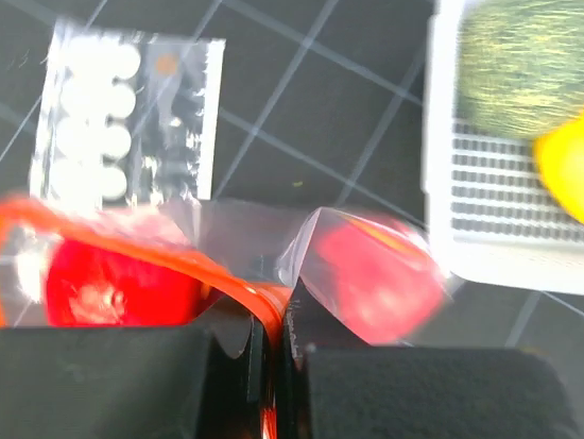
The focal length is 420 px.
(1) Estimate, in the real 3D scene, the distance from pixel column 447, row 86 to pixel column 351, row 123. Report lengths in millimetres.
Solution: About 117 mm apart.
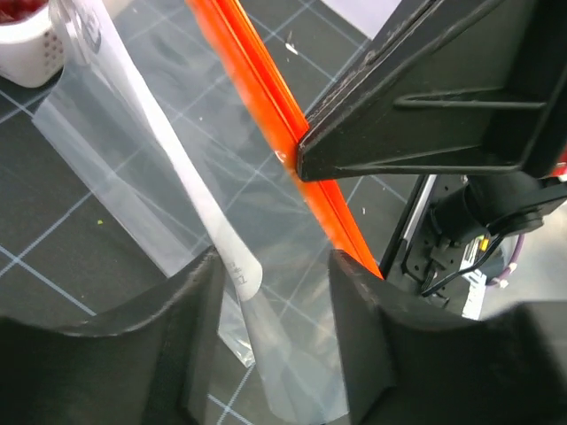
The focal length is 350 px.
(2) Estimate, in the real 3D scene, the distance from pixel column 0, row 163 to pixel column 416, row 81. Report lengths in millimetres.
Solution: About 358 mm apart.
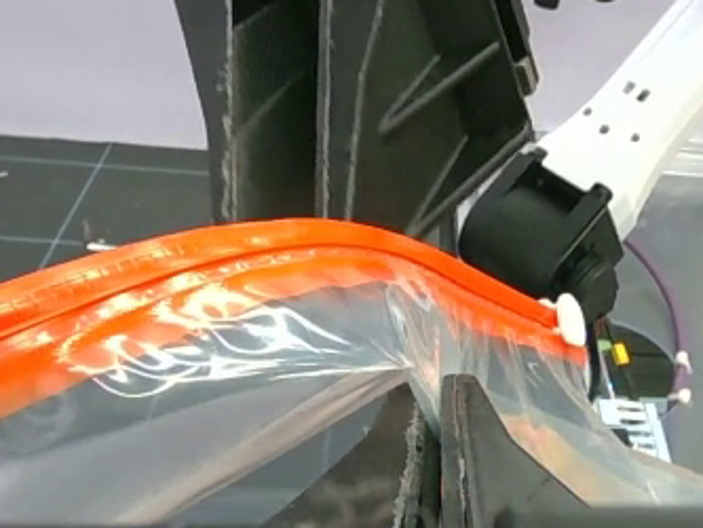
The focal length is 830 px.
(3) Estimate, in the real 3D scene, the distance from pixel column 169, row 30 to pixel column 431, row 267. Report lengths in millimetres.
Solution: About 645 mm apart.
